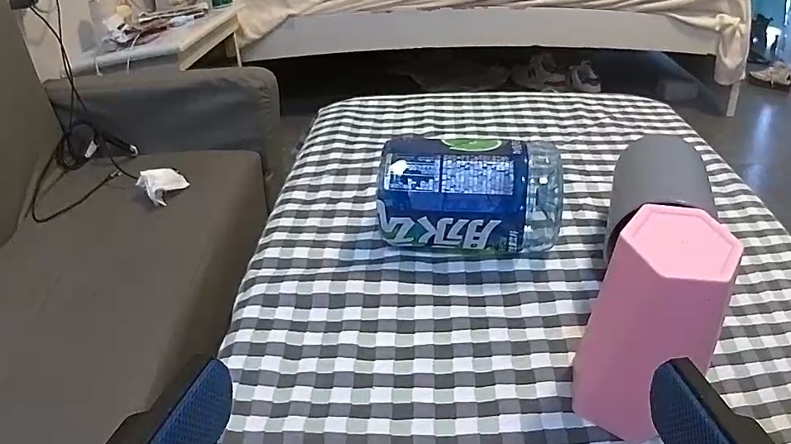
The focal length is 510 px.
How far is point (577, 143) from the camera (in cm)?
46.0
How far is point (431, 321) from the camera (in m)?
0.279
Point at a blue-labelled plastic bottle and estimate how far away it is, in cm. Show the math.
Pixel: (475, 196)
Opposite edges: (377, 190), (561, 200)
Size in pixels = √((561 − 377)² + (200 − 190)²) = 184 px
Actual size ≈ 10.9 cm
Distance = focal length × actual size ÷ size in pixels = 510 × 10.9 ÷ 184 = 30.2 cm
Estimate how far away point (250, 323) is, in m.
0.274
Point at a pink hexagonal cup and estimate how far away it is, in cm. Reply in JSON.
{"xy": [668, 282], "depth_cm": 16.8}
